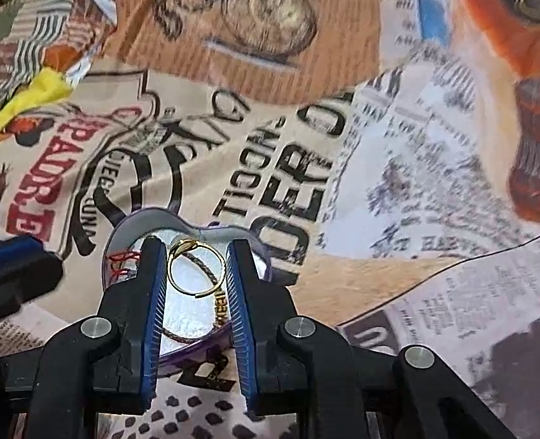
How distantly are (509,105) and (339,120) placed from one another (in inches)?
8.01

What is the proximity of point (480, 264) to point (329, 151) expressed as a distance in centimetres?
14.1

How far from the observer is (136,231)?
0.759 ft

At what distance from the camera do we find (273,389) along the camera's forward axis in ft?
0.25

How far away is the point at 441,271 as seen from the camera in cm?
20.9

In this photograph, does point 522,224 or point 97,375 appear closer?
point 97,375

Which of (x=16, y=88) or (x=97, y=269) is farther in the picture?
(x=16, y=88)

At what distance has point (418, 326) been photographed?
188 millimetres

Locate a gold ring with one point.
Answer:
(196, 267)

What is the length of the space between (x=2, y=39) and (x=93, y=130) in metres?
0.76

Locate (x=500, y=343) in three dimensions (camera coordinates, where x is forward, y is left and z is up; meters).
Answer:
(0.187, -0.132, -0.073)

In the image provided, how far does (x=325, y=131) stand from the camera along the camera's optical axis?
11.68 inches

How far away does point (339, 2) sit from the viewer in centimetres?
48.7

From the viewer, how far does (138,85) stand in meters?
0.43

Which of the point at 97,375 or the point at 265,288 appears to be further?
the point at 265,288

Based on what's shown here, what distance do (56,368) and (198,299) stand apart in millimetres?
150

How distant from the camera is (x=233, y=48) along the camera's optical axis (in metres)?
0.43

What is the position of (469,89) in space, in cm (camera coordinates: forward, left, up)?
(33.3, -19.9, 11.4)
